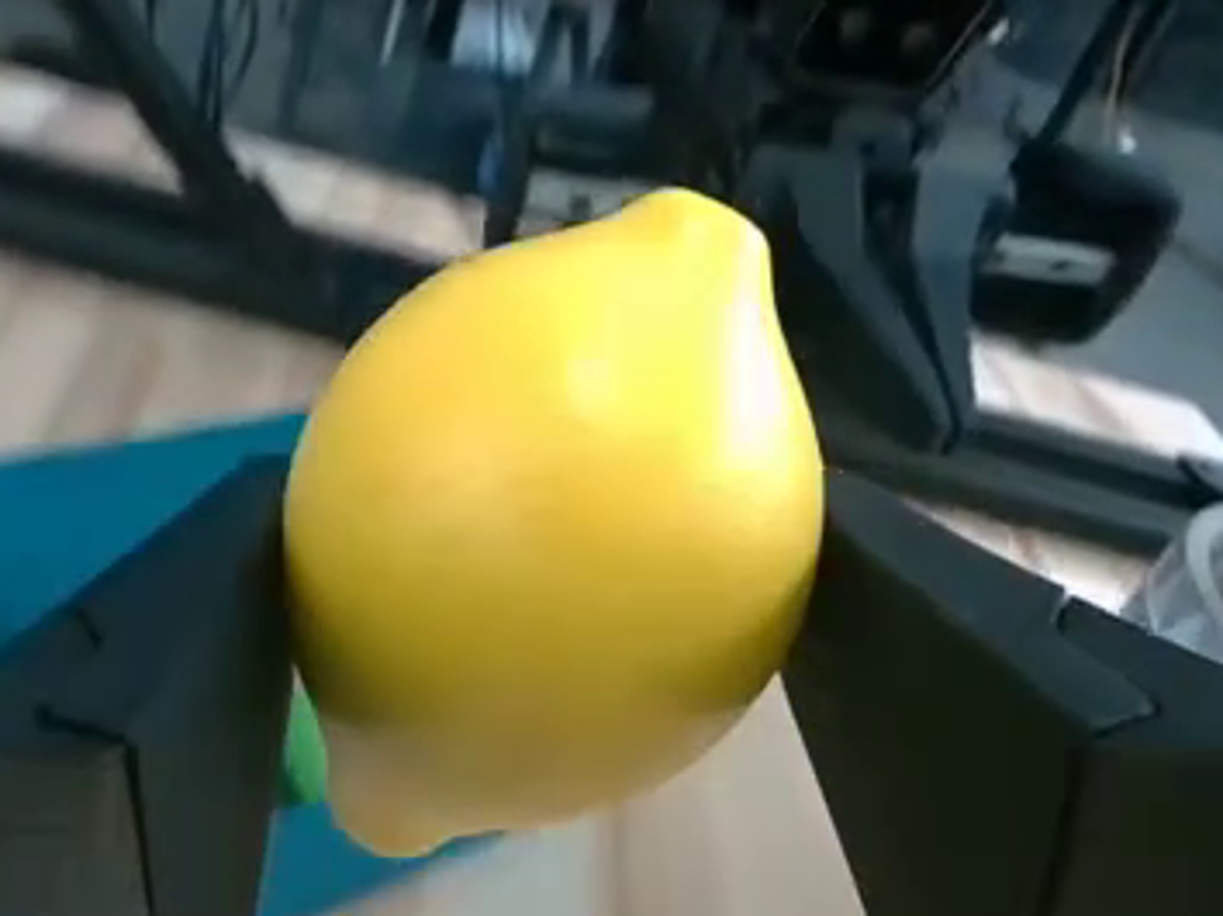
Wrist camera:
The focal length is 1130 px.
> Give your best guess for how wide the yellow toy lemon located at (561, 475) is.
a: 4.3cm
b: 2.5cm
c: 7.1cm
a
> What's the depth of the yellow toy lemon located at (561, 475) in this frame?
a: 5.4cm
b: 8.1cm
b
